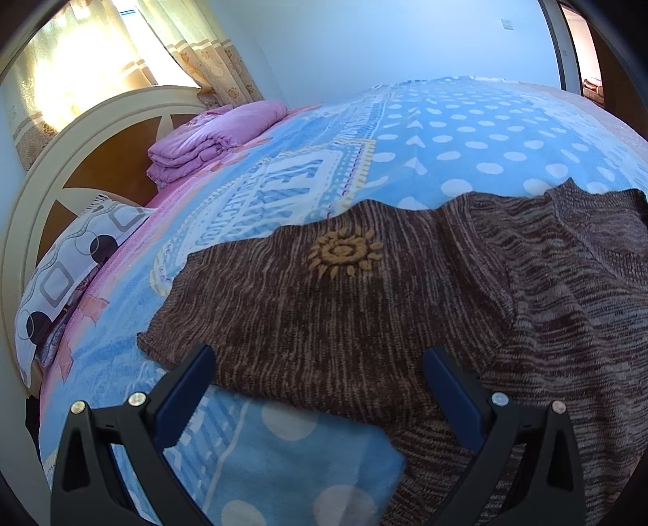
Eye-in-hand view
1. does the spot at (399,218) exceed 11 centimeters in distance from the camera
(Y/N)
Y
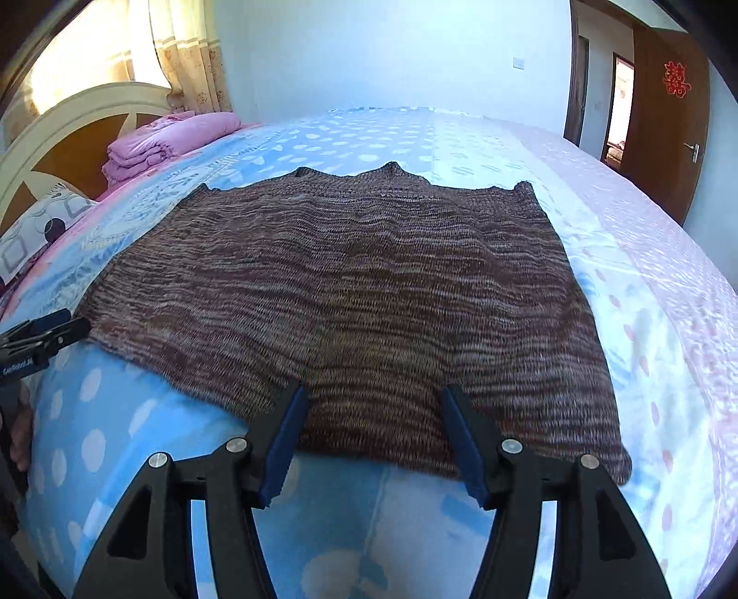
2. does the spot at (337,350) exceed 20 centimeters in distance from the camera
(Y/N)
N
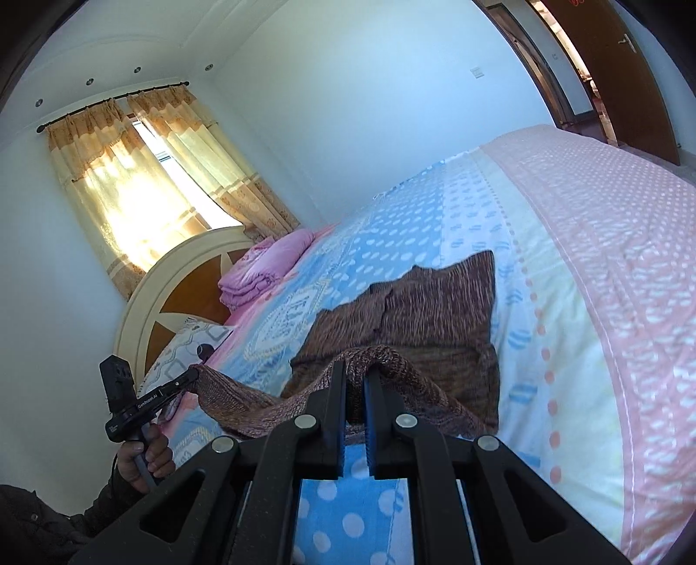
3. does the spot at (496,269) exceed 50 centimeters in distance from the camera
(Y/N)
N
